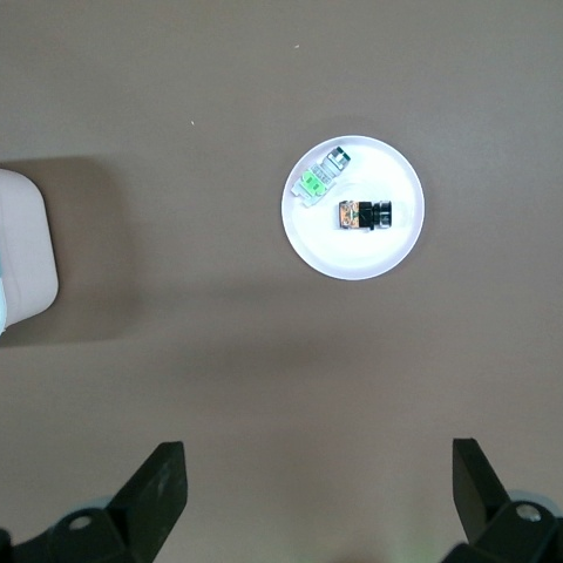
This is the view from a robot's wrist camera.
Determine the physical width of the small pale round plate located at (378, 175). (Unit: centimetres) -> It's about 18.5 cm across.
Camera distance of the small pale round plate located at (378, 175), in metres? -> 0.595 m from the camera.
